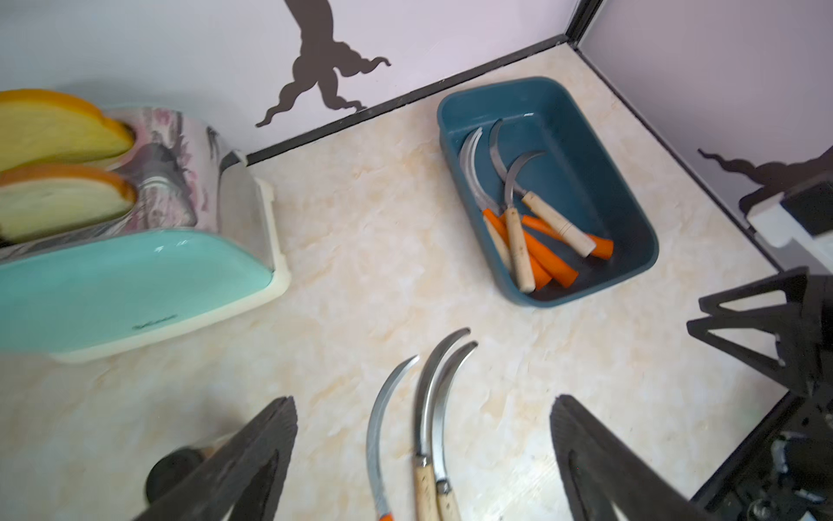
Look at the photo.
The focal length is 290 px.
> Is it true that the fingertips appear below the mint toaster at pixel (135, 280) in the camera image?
Yes.
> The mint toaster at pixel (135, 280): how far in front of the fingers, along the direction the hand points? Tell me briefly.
148 mm in the pointing direction.
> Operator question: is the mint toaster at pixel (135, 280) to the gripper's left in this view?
yes
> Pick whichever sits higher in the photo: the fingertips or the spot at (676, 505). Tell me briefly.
In the photo, the fingertips appear higher than the spot at (676, 505).
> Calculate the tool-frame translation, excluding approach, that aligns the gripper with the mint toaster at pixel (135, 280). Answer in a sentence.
Move the gripper 242 mm to the left and 46 mm down.
